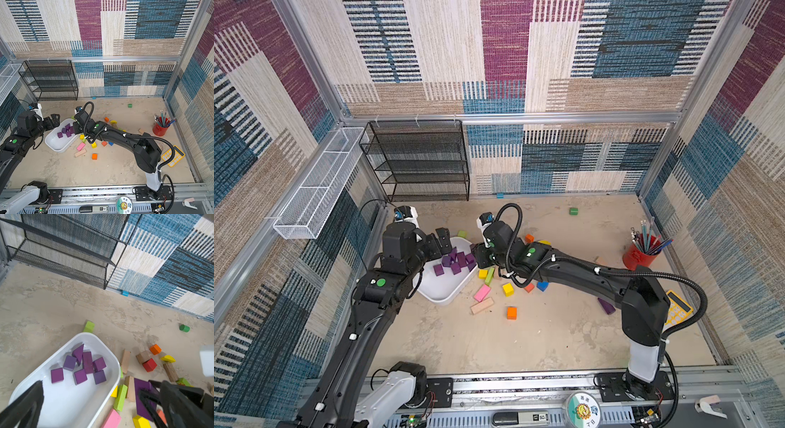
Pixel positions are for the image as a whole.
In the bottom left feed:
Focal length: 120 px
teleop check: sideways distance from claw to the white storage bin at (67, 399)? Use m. left 0.090
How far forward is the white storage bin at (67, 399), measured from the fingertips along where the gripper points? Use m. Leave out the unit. 0.123
